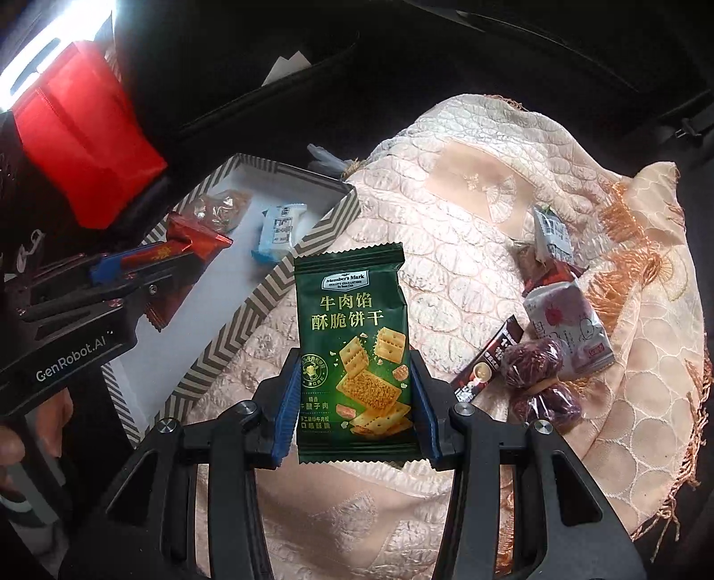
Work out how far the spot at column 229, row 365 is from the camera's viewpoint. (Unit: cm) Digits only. 21.5
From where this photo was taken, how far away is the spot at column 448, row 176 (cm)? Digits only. 29.8
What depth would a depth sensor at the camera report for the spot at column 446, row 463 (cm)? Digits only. 6.3
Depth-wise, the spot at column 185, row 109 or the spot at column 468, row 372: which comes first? spot at column 468, row 372
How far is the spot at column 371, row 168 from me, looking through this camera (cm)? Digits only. 31.1
